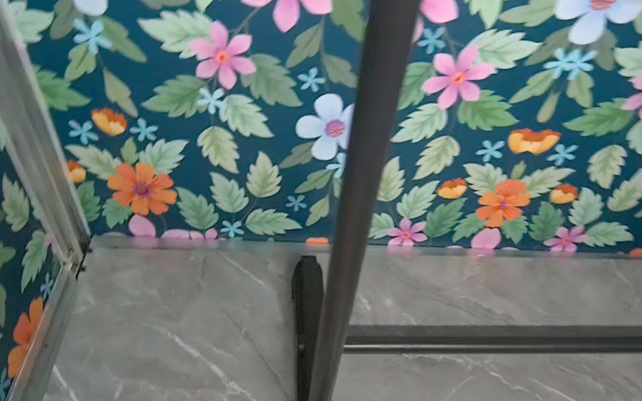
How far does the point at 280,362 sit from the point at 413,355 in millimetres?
161

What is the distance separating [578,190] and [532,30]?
255mm

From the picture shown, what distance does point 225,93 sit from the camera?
51.4cm

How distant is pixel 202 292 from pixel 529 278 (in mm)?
454

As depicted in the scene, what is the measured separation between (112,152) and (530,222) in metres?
0.575

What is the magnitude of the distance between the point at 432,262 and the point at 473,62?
0.909 ft

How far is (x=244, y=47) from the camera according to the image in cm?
47.9

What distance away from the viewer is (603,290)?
0.664m

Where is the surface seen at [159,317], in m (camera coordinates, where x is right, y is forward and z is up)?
(-0.197, 0.562, -0.134)

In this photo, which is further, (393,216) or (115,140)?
(393,216)

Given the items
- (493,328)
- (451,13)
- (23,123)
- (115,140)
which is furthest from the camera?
(493,328)

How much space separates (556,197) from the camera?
648 mm

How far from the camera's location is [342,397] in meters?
0.516

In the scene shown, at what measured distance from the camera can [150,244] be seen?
63.5 centimetres

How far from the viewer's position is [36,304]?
0.569 metres

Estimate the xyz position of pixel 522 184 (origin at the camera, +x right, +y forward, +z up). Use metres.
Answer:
(0.271, 0.629, 0.020)

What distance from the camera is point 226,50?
479 millimetres

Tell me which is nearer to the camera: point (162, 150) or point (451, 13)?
point (451, 13)

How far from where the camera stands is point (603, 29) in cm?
49.3

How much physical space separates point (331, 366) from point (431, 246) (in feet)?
1.164

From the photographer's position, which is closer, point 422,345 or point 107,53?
point 107,53

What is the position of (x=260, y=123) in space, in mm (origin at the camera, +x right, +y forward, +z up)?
(-72, 542, 85)

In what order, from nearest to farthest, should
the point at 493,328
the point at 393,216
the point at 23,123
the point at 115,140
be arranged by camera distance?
the point at 23,123 → the point at 115,140 → the point at 493,328 → the point at 393,216
